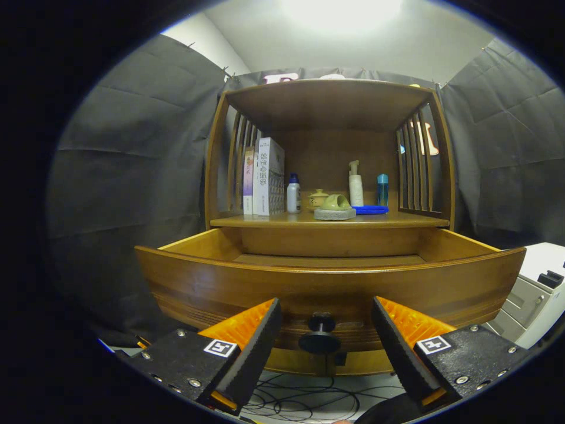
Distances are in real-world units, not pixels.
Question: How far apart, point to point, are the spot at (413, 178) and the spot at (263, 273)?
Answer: Roughly 548 mm.

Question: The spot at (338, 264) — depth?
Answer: Roughly 414 mm.

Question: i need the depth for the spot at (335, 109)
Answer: Roughly 501 mm.

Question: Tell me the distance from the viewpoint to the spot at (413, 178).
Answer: Roughly 476 mm.

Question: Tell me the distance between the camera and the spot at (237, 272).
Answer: Roughly 163 mm.

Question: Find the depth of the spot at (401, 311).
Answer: Roughly 97 mm.

